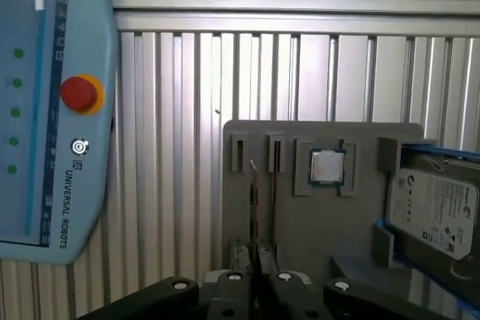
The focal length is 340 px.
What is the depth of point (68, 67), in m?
0.307
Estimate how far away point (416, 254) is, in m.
0.293
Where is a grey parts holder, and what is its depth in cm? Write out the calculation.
Position in the image: (320, 223)
Edges: (320, 280), (323, 122)
Apparent size = √((323 − 320)² + (280 − 122)²) = 158 px
Real size ≈ 16.9 cm
Depth = focal length × real size / apparent size = 340 × 16.9 / 158 = 36.4 cm
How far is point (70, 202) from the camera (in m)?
0.322
